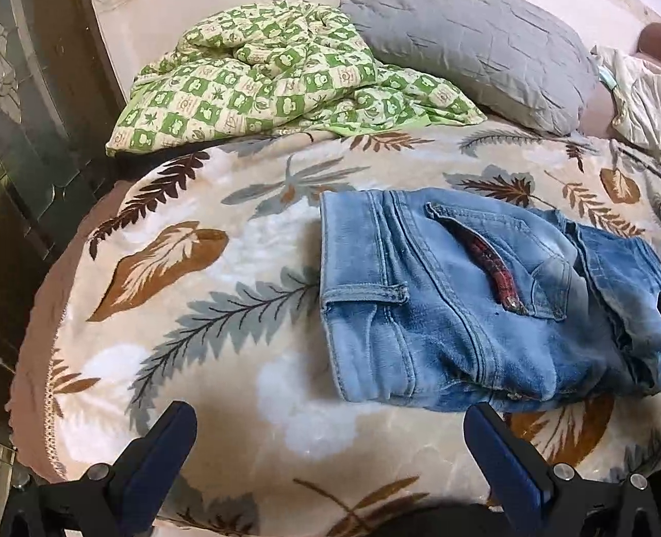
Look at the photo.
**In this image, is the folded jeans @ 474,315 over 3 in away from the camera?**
yes

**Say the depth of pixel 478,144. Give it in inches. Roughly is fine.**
about 18 in

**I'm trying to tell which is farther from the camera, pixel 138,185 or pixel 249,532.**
pixel 138,185

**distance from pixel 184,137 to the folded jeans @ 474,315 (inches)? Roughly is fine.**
about 19 in

